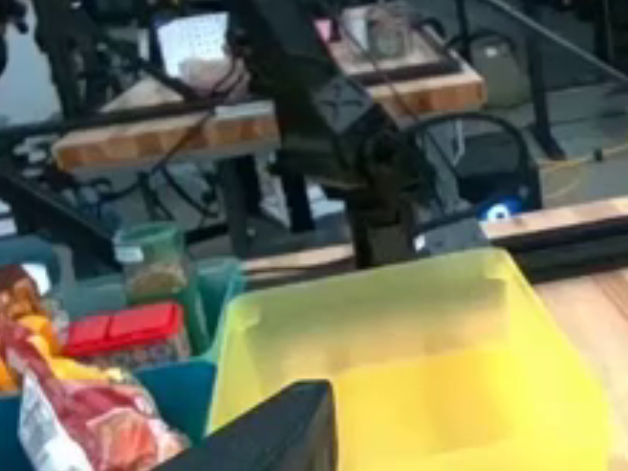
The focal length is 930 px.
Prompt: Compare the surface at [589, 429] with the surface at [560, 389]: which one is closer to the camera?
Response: surface at [589, 429]

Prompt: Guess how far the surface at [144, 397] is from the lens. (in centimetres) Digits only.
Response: 45.9

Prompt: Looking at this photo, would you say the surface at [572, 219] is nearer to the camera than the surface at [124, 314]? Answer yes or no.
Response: No

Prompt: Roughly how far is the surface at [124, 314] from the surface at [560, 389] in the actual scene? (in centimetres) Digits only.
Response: 26.6

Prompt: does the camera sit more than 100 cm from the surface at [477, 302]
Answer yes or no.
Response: No

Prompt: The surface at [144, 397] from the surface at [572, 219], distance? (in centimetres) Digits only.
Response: 50.3

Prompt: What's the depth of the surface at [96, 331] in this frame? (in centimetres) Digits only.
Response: 58.0

